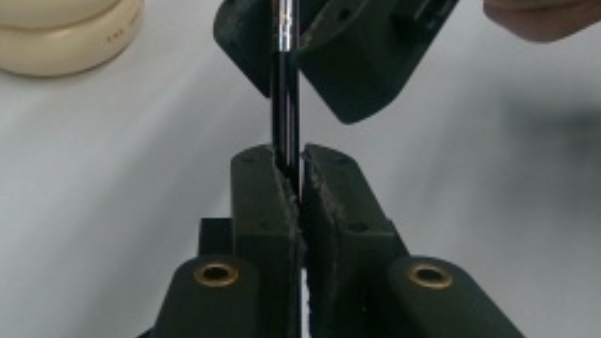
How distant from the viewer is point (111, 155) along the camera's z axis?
253mm

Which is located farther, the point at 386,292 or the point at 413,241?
the point at 413,241

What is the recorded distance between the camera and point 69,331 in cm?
20.2

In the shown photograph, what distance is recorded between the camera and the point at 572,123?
0.319m

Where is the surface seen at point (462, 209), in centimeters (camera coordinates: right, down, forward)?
(7.8, 2.0, 27.0)

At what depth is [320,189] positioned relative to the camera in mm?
88

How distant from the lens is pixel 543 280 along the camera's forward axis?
0.254m

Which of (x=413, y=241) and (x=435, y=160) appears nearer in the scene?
(x=413, y=241)

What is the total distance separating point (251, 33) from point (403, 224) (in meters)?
0.158

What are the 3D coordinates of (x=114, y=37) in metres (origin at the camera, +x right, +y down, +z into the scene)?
(-0.099, -0.070, 0.273)

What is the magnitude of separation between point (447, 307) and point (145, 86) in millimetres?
247

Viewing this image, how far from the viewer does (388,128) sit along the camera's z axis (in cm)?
29.4

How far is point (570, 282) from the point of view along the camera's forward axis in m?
0.256

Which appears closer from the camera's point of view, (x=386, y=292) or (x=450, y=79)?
(x=386, y=292)

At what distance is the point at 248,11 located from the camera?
11.7cm

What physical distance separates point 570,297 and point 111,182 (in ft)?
0.705

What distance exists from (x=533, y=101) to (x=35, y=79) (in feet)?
0.926

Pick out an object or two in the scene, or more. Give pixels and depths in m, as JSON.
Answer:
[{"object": "thin black brush", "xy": [283, 23], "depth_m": 0.099}]
